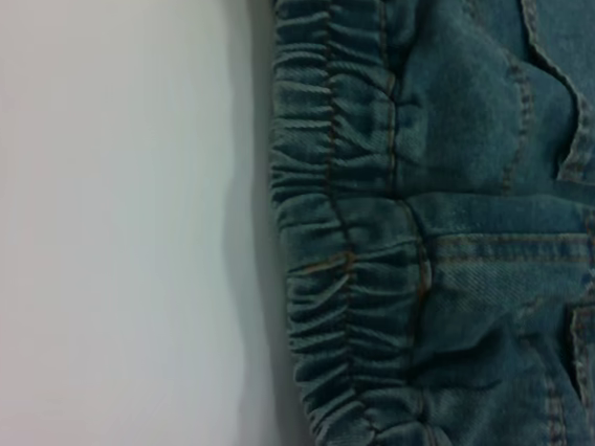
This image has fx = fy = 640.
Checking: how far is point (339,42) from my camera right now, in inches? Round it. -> 8
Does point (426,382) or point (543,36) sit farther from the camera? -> point (543,36)
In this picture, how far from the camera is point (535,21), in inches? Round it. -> 11
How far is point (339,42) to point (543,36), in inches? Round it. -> 5
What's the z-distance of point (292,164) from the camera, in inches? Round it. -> 8
